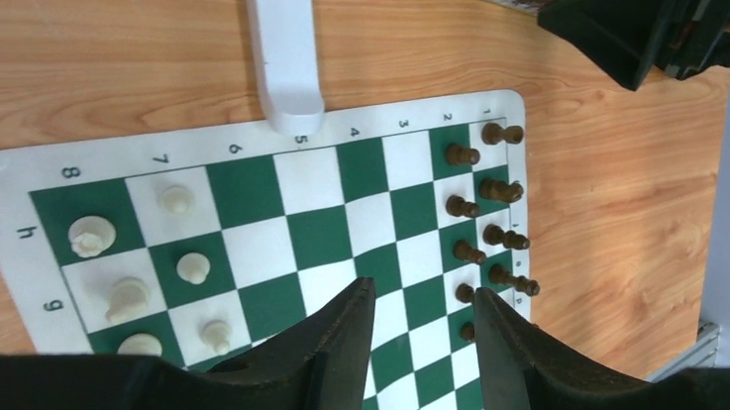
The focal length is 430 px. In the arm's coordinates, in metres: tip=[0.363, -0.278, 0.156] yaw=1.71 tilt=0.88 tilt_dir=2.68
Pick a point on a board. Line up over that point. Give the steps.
Board: at (319, 213)
Spot straight below the gripper: (296, 230)
Offset right in the picture ≈ 0.015 m
Offset up in the picture ≈ 0.010 m
Picture right, in the arm's axes = (cos(yaw), sin(yaw)) = (cos(1.71), sin(1.71)) = (-0.139, 0.990)
Picture up, in the arm's axes = (-sin(yaw), cos(yaw)) = (-0.990, -0.139)
Move = offset right × picture right + offset up × picture up = 0.015 × (-0.139, 0.990) + 0.010 × (-0.990, -0.139) = (-0.012, 0.013) m
New position = tip + move = (0.363, -0.278) + (-0.012, 0.013) = (0.351, -0.265) m
Distance to move = √((-0.012)² + 0.013²) = 0.018 m
Lined up already (within 0.02 m)? 0.018 < 0.02, so yes
